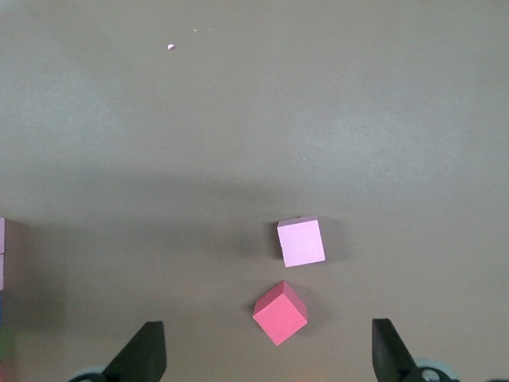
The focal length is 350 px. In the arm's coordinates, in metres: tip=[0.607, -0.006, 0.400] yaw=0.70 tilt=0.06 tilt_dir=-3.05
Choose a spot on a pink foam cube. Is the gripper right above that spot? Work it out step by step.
Pink foam cube: pixel (300, 235)
Going straight down, the gripper lands at: (295, 212)
Error right in the image ~ 0.009 m
Error up in the image ~ -0.026 m
Image right, in the arm's axes = (cos(yaw), sin(yaw)) = (cos(0.70), sin(0.70)) = (0.765, 0.644)
Image up, in the arm's axes = (-sin(yaw), cos(yaw)) = (-0.644, 0.765)
Move = error right * image right + error up * image up = 0.009 * (0.765, 0.644) + (-0.026) * (-0.644, 0.765) = (0.024, -0.014) m
Goal = tip + move = (0.607, -0.006) + (0.024, -0.014) = (0.631, -0.020) m
Length of the move = sqrt(0.024**2 + (-0.014)**2) = 0.028 m
Lined up (within 0.02 m)? 0.028 >= 0.02, so no
